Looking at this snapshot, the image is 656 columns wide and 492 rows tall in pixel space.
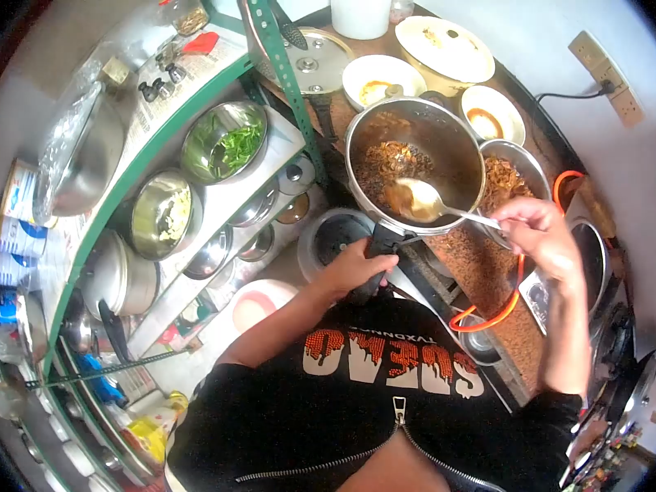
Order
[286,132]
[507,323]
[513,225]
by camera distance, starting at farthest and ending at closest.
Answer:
[286,132] > [507,323] > [513,225]

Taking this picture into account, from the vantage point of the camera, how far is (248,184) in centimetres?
68.5

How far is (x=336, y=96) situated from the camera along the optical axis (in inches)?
22.11

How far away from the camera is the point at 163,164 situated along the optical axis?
0.667 meters

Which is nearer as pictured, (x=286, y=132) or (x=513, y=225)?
(x=513, y=225)

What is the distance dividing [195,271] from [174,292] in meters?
0.151

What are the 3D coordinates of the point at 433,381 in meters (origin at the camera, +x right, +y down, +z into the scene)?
(0.113, 0.145, 0.226)

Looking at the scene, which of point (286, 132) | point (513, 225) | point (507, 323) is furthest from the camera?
point (286, 132)

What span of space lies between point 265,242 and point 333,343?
35.43 inches

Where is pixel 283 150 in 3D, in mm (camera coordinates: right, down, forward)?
(-127, -273, 681)

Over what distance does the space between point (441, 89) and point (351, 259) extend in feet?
1.571

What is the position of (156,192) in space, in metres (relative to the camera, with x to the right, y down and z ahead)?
(-0.544, -0.171, 0.657)

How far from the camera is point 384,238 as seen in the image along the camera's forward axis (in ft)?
1.301

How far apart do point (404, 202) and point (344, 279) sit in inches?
6.05

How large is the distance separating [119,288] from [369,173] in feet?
2.280

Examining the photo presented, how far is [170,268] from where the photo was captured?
676 mm

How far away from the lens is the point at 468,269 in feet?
1.722

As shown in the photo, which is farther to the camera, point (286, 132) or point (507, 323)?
point (286, 132)

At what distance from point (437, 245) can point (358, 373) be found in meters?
0.386

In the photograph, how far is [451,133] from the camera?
1.696 ft

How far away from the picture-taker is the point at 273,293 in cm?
91.7

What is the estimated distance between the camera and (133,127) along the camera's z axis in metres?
0.296

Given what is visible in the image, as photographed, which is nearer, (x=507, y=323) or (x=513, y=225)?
(x=513, y=225)
